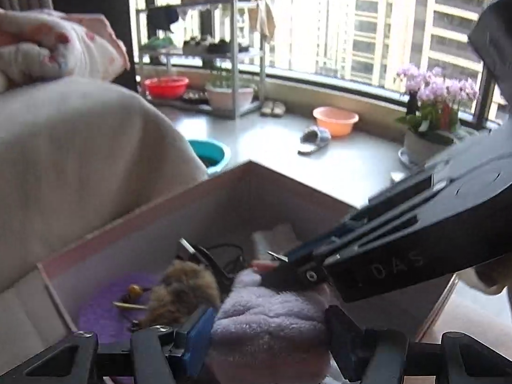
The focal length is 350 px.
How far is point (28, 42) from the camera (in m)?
0.32
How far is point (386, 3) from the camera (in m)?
1.67
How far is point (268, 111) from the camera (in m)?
2.06
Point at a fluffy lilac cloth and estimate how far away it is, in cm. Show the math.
Position in the image: (269, 338)
Edges: (212, 329), (325, 329)
Span in pixels = 325 - 212 = 113 px
Physical span ≈ 4.2 cm
Distance from the camera = focal length * physical span / span in pixels = 350 * 4.2 / 113 = 13.0 cm
